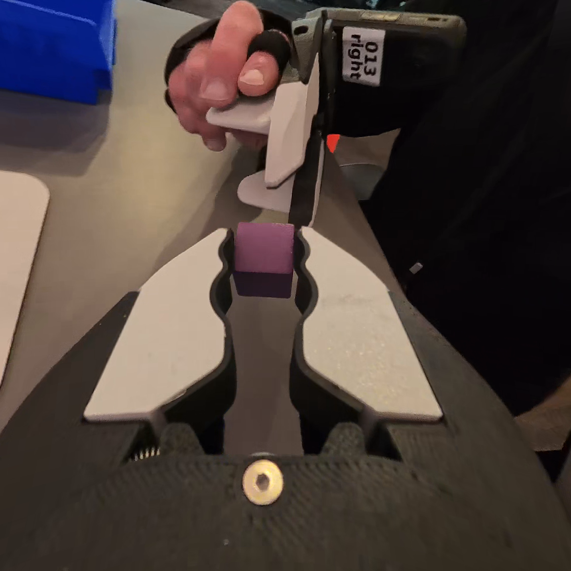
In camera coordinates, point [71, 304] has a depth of 25.9 cm.
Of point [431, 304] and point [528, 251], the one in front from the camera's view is point [528, 251].
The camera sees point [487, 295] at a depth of 38.6 cm.
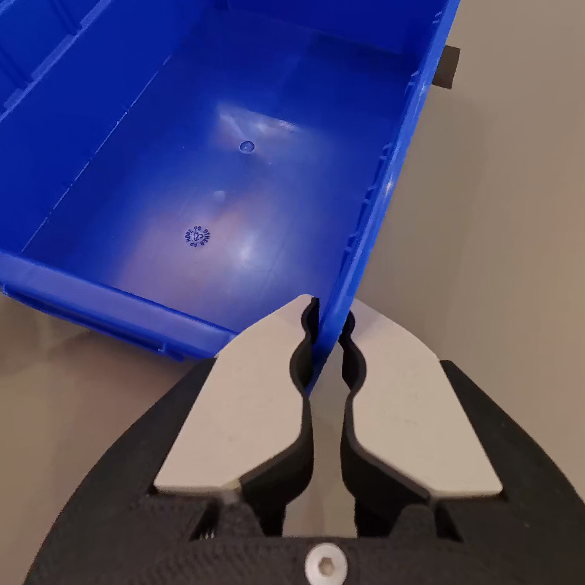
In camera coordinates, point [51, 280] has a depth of 15.9 cm.
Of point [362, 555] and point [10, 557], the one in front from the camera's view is point [362, 555].
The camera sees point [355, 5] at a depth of 27.4 cm.
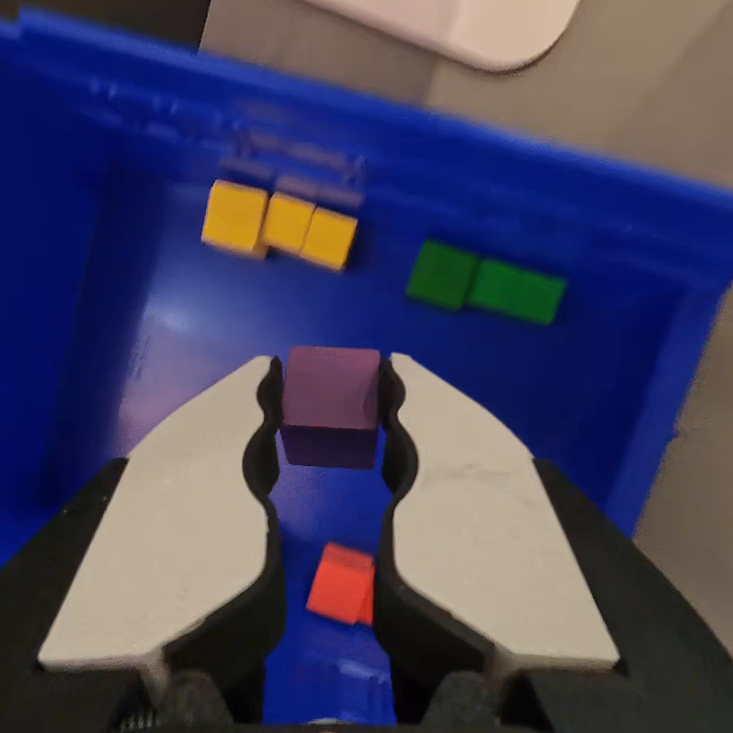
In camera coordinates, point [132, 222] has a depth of 26.5 cm.
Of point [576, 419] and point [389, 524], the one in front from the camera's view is point [389, 524].
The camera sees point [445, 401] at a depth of 10.9 cm.
